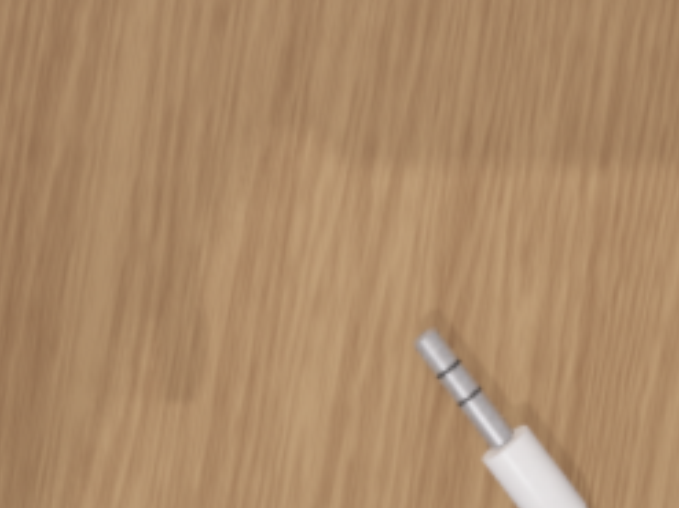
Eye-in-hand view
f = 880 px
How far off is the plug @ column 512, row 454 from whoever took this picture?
182 mm

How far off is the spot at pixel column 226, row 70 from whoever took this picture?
203 mm

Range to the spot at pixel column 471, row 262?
196 mm

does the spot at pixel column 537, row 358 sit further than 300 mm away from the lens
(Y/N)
N

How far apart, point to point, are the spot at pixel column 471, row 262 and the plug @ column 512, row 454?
44 mm

